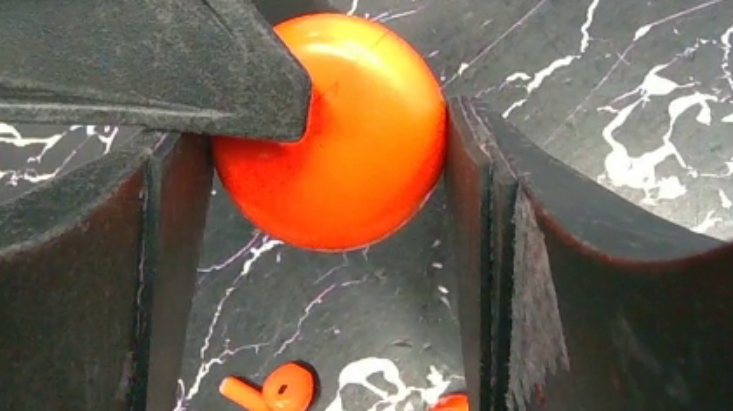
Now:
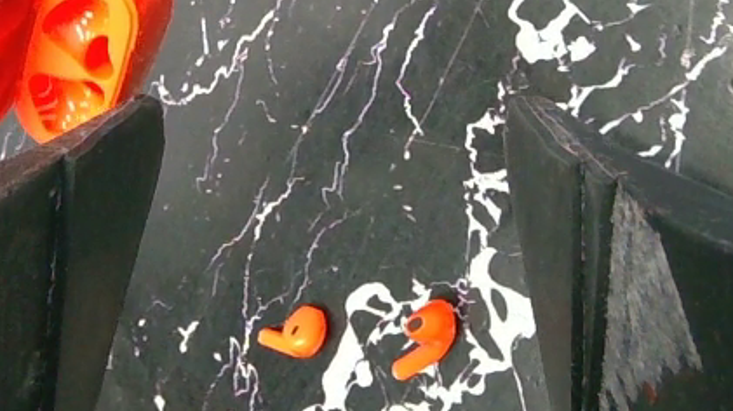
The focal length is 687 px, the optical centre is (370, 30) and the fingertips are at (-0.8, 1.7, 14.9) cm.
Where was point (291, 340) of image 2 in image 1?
[273, 400]
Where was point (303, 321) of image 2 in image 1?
[292, 381]
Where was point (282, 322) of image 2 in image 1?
[260, 376]
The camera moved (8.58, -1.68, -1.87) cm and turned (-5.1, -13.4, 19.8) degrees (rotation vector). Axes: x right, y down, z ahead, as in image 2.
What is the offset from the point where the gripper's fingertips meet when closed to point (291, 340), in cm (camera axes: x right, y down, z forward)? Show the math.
Same point in image 1: (273, 400)
Lens distortion: small
Without the rotation = (273, 400) rotated by (5.1, 13.4, -19.8) degrees = (549, 314)
Parallax in x = 549 - 291 = 258 px
Pixels from centre = 549 - 370 = 179 px
Depth = (focal length × move right - pixels from centre × move ahead) / parallax = (687 × 8.58 - 179 × (-1.87)) / 258 = (5894.46 - (-334.73)) / 258 = 6229.19 / 258 = 24.1 cm
Right of the camera = (x - centre x) × depth / focal length = (291 - 370) × 24.1 / 687 = -2.8 cm
Down from the camera = (y - centre y) × depth / focal length = (340 - 30) × 24.1 / 687 = 10.9 cm
From the fingertips = (right, down, depth) - fingertips = (-2.8, 10.9, 24.1) - (-0.8, 1.7, 14.9) = (-2.0, 9.2, 9.2) cm
Between the fingers? no
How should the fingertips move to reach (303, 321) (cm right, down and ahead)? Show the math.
Same point in image 1: (292, 381)
Lens distortion: small
Without the rotation = (292, 381) rotated by (5.1, 13.4, -19.8) degrees = (561, 292)
Parallax in x = 561 - 303 = 258 px
Pixels from centre = 561 - 370 = 191 px
Depth = (focal length × move right - pixels from centre × move ahead) / parallax = (687 × 8.58 - 191 × (-1.87)) / 258 = (5894.46 - (-357.17)) / 258 = 6251.63 / 258 = 24.2 cm
Right of the camera = (x - centre x) × depth / focal length = (303 - 370) × 24.2 / 687 = -2.4 cm
Down from the camera = (y - centre y) × depth / focal length = (321 - 30) × 24.2 / 687 = 10.3 cm
From the fingertips = (right, down, depth) - fingertips = (-2.4, 10.3, 24.2) - (-0.8, 1.7, 14.9) = (-1.6, 8.6, 9.3) cm
Between the fingers? no
